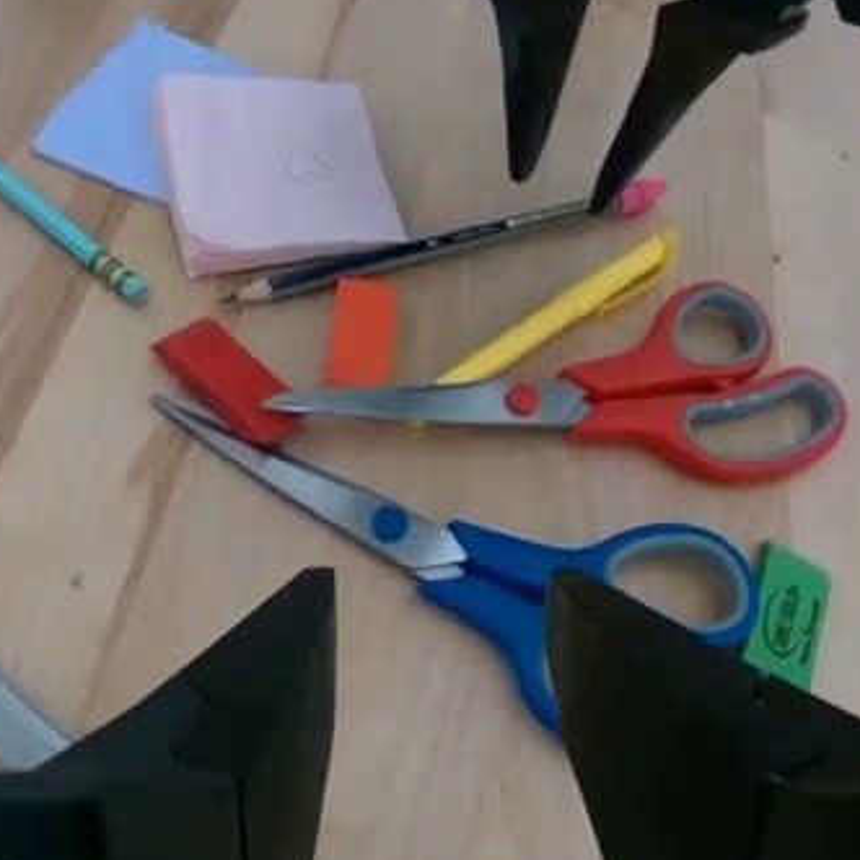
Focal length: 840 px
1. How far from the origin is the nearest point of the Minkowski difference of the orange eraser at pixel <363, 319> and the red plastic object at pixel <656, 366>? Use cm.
5.2 centimeters
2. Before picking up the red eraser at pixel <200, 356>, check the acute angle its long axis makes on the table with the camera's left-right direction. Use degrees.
41 deg
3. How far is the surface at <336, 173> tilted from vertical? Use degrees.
83 deg
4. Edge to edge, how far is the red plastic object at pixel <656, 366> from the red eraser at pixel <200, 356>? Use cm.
8.6 centimeters
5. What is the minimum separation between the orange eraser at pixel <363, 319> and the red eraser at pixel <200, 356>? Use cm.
1.3 centimeters
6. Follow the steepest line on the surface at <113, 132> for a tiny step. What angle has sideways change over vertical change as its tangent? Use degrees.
88 deg
